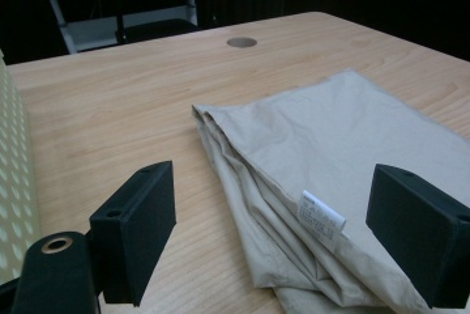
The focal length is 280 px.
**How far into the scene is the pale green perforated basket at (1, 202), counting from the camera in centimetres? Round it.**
14

